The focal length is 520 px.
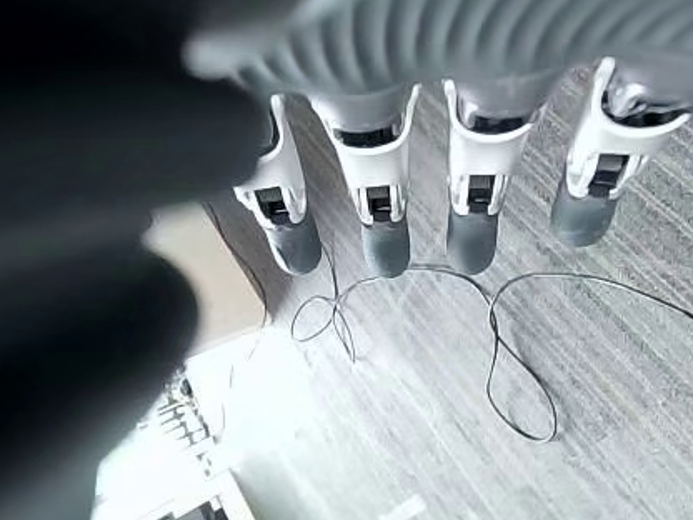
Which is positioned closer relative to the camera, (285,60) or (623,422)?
(285,60)

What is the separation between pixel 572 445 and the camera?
83.7cm

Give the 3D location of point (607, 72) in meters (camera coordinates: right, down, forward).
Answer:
(0.044, -0.032, 0.088)

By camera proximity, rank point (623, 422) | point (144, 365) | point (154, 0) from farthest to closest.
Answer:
1. point (623, 422)
2. point (144, 365)
3. point (154, 0)

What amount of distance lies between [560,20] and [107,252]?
6.1 centimetres

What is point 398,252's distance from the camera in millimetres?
169

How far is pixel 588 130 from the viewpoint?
12.0cm

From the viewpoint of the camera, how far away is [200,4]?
0.180 ft

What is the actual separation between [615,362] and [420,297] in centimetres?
32.6

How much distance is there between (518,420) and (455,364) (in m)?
0.14

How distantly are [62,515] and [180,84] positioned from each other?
73 millimetres

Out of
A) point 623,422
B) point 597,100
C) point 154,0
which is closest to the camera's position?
point 154,0

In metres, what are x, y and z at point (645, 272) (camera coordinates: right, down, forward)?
(0.411, 0.017, 0.724)

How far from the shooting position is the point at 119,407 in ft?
0.26

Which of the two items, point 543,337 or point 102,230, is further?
point 543,337

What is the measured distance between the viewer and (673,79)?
3.09 inches

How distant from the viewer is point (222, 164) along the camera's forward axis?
6.9cm

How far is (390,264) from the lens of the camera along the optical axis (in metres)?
0.17

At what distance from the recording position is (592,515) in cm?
82.4

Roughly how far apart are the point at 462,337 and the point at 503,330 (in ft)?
0.25

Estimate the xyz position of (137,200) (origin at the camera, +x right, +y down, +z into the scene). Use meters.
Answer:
(-0.025, -0.007, 0.063)

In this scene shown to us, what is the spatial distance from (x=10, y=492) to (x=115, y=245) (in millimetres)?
45

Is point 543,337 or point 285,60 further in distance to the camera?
point 543,337
